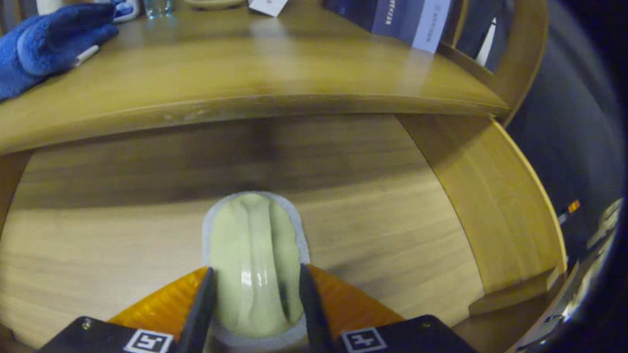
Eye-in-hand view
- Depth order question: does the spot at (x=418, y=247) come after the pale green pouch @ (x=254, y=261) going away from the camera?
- yes
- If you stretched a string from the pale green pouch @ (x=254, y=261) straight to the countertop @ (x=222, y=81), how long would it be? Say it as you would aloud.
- one hundred twelve millimetres
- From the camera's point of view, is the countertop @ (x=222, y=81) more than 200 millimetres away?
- no
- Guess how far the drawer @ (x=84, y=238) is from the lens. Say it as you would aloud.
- one hundred thirty-nine millimetres
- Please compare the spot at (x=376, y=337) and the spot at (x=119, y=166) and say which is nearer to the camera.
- the spot at (x=376, y=337)
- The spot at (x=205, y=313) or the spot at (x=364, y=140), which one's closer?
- the spot at (x=205, y=313)
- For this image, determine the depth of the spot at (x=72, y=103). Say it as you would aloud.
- eighty-seven millimetres
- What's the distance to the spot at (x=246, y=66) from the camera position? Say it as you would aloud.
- one hundred twenty-eight millimetres
